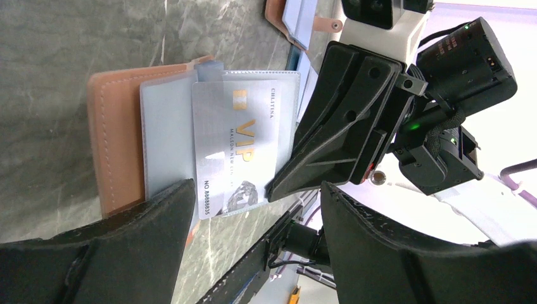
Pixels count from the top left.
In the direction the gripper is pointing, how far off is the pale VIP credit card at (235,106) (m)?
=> approximately 0.034 metres
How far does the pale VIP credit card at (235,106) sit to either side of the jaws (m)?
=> 0.012 metres left
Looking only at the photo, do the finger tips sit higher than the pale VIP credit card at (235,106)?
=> no
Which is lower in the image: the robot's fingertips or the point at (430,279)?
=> the point at (430,279)
